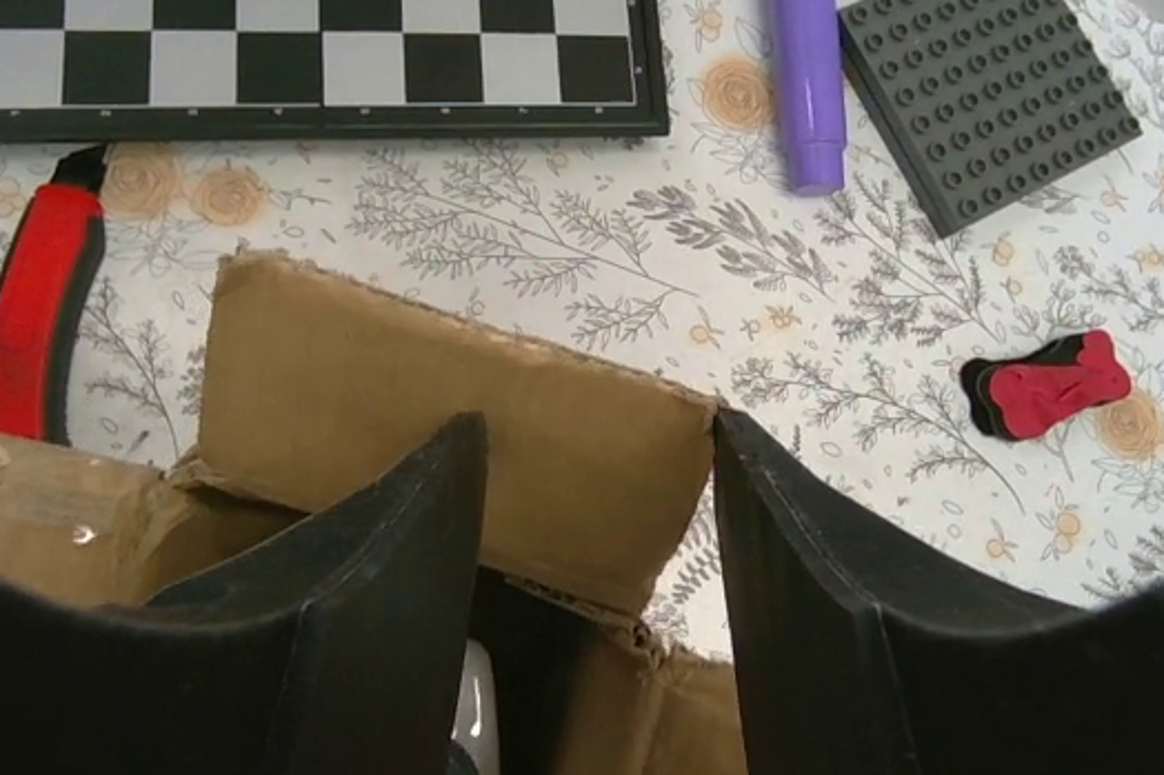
<question>If the red-and-black clip and the red-handled cutter were both pushed rightward across the camera's view, which of the red-and-black clip or the red-handled cutter would be in the lead?</question>
<answer>the red-and-black clip</answer>
<question>If I stand where the camera is, which way do I move my hand to go from the red-handled cutter to the red-and-black clip, right or left?</question>
<answer>right</answer>
